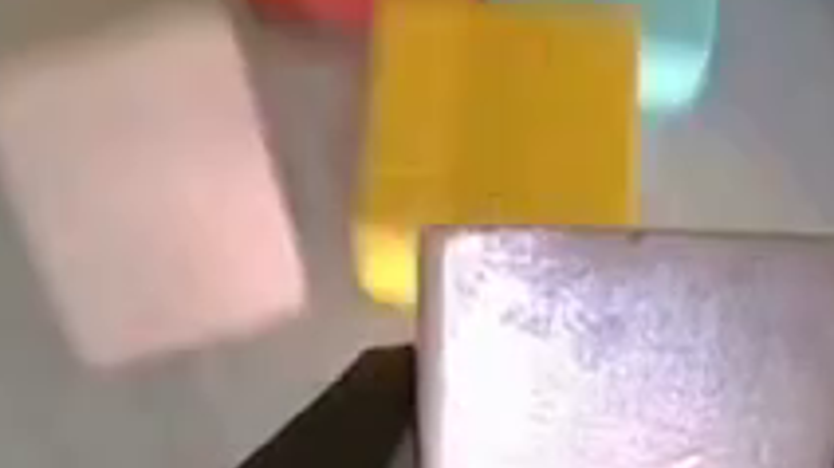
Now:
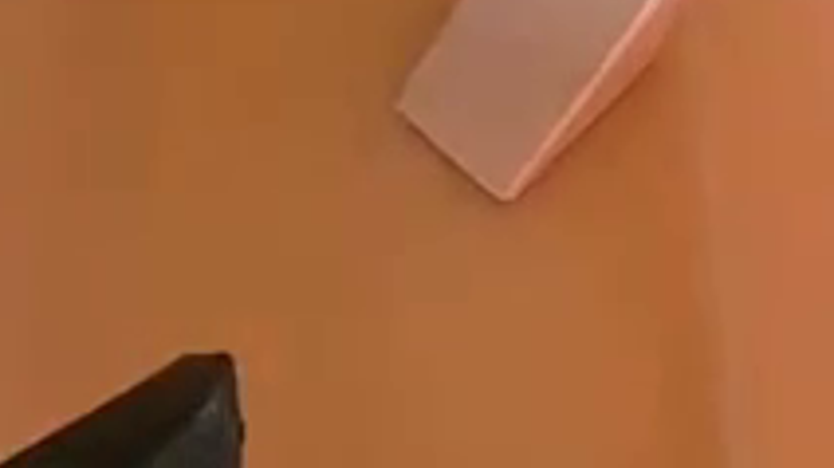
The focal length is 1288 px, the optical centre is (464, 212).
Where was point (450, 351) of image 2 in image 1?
out of view
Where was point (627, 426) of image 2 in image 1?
out of view
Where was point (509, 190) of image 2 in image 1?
out of view
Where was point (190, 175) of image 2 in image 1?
out of view
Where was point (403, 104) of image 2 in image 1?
out of view
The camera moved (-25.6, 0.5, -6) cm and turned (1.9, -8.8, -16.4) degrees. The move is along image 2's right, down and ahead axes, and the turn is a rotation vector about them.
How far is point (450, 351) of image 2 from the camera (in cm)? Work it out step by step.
In image 1: out of view, so can't triangulate
Depth ≈ 22.5 cm
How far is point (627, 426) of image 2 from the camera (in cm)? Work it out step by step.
In image 1: out of view, so can't triangulate
Depth ≈ 22.1 cm
